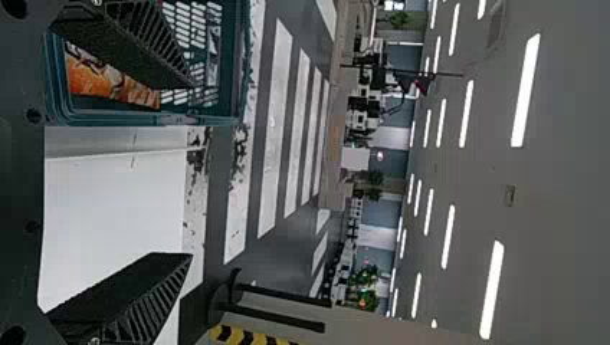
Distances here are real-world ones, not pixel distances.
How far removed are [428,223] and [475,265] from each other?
12.711 feet

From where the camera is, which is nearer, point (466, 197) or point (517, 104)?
point (517, 104)

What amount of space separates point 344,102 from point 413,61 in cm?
851.8

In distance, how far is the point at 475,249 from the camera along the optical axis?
4.54 metres

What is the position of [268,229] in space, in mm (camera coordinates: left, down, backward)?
(424, 673, -3602)

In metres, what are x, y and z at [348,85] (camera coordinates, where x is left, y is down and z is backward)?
(-0.924, -1.813, -6.602)

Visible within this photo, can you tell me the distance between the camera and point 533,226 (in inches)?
120.02

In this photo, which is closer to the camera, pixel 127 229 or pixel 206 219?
pixel 127 229

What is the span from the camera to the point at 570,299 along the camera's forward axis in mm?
2379

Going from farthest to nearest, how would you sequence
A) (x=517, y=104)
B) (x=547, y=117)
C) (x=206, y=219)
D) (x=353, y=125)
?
(x=353, y=125) > (x=517, y=104) > (x=547, y=117) > (x=206, y=219)

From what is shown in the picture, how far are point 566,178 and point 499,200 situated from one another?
4.364 feet

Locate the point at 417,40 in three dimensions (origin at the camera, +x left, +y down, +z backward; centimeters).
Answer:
(-508.2, -587.8, -1399.3)

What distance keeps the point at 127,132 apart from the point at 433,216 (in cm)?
814.3

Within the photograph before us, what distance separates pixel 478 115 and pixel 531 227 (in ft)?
8.78

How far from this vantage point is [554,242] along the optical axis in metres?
2.67

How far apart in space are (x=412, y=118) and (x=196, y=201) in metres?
14.01

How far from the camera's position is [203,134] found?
6.684 ft

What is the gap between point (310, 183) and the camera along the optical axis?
18.400ft

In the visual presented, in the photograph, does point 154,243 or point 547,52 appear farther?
point 547,52

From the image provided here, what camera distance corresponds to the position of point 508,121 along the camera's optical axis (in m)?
3.94

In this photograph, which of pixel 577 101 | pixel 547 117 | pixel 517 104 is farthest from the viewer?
pixel 517 104

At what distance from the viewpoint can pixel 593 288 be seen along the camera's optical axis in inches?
85.56

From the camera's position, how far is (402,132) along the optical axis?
48.268 feet
